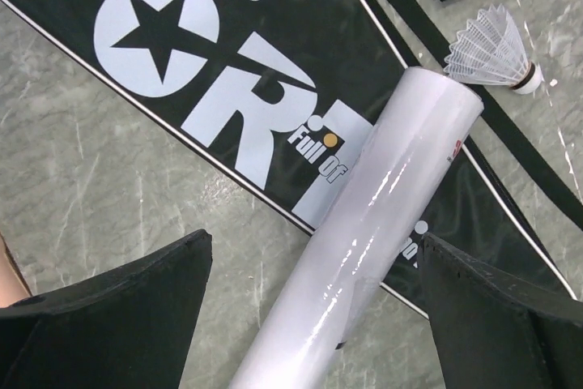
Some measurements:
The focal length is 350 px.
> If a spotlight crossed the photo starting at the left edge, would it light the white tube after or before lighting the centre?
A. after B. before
A.
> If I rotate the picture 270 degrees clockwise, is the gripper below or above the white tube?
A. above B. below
B.
